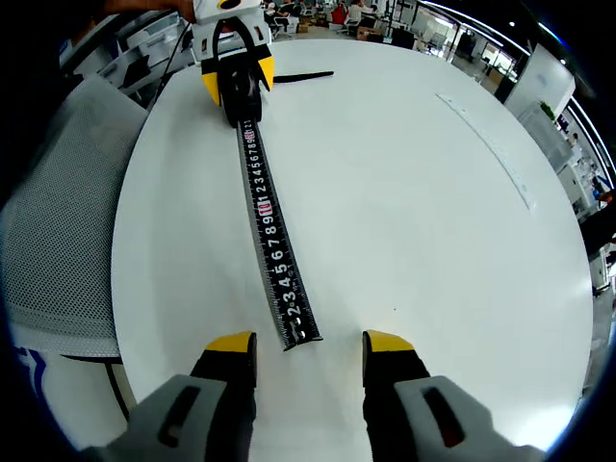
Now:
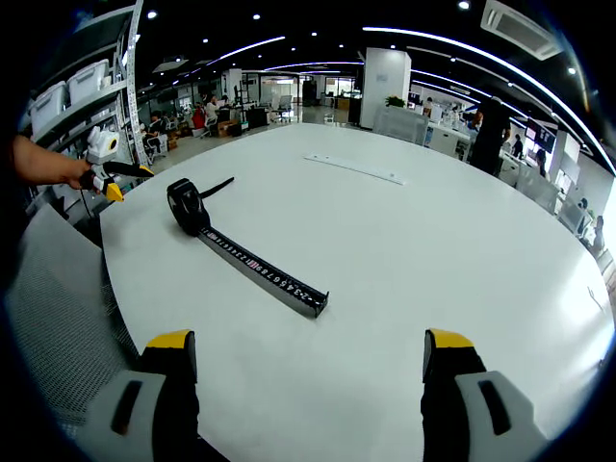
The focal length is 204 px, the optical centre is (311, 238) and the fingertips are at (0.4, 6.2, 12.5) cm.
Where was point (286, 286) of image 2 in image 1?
[276, 260]
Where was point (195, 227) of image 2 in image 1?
[236, 116]
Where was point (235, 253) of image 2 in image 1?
[256, 176]
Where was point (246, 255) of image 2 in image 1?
[267, 188]
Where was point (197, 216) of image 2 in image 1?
[244, 102]
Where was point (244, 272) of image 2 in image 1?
[248, 206]
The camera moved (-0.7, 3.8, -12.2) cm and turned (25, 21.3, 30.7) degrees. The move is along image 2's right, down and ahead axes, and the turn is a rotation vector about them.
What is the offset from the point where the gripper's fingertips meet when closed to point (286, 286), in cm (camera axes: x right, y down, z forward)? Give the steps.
Match in image 1: (276, 260)
Lens distortion: small
With the camera's turn undone = (276, 260) rotated by (-25, -21.3, -30.7) degrees = (228, 416)
Shift in y = 416 - 286 = 130 px
Pixels from centre = 416 - 238 = 178 px
Depth = (focal length * move down - pixels from centre * move ahead) / shift = (204 * 3.8 - 178 * (-12.2)) / 130 = (775.2 - (-2171.6)) / 130 = 2946.8 / 130 = 22.7 cm
Right of the camera = (x - centre x) * depth / focal length = (286 - 311) * 22.7 / 204 = -2.8 cm
Down from the camera = (y - centre y) * depth / focal length = (286 - 238) * 22.7 / 204 = 5.3 cm
From the fingertips = (right, down, depth) - fingertips = (-2.8, 5.3, 22.7) - (0.4, 6.2, 12.5) = (-3.2, -0.9, 10.2) cm
Between the fingers? no
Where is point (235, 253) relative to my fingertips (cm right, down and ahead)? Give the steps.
Match in image 1: (256, 176)
Lens distortion: small
With the camera's turn undone = (256, 176) rotated by (-25, -21.3, -30.7) degrees = (158, 329)
Shift in x = 158 - 235 = -77 px
Pixels from centre = 158 - 311 = -153 px
Depth = (focal length * move right - pixels from centre * move ahead) / shift = (204 * (-0.7) - (-153) * (-12.2)) / (-77) = (-142.8 - 1866.6) / (-77) = -2009.4 / (-77) = 26.1 cm
Right of the camera ~ -10.2 cm
Down from the camera ~ 2.0 cm
From the fingertips = (right, down, depth) - fingertips = (-10.2, 2.0, 26.1) - (0.4, 6.2, 12.5) = (-10.6, -4.2, 13.6) cm
Between the fingers? no
